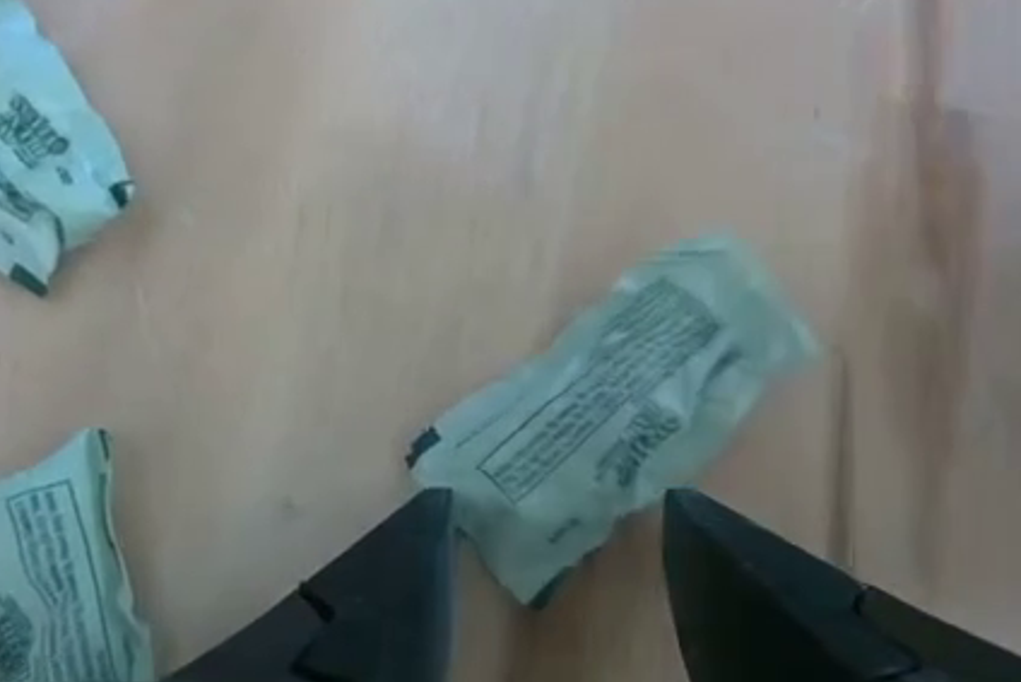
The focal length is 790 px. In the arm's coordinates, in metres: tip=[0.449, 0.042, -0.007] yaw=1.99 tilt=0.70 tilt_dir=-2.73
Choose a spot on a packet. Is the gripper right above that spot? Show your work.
Packet: at (615, 415)
Where the gripper would land: (576, 532)
Offset right in the picture ≈ 0.006 m
Offset up in the picture ≈ 0.016 m
Picture right, in the arm's axes = (cos(yaw), sin(yaw)) = (cos(1.99), sin(1.99)) = (-0.407, 0.913)
Picture up, in the arm's axes = (-sin(yaw), cos(yaw)) = (-0.913, -0.407)
Move = offset right × picture right + offset up × picture up = 0.006 × (-0.407, 0.913) + 0.016 × (-0.913, -0.407) = (-0.017, -0.001) m
Target = tip + move = (0.449, 0.042) + (-0.017, -0.001) = (0.432, 0.041) m
Distance to move = √((-0.017)² + (-0.001)²) = 0.017 m
Lined up (within 0.02 m)? 0.017 < 0.02, so yes
